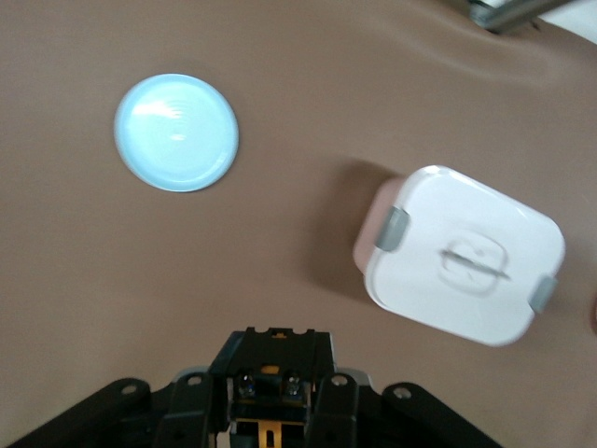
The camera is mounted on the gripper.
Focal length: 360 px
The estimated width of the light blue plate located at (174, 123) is 0.194 m.
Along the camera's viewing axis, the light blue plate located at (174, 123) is 0.592 m out.
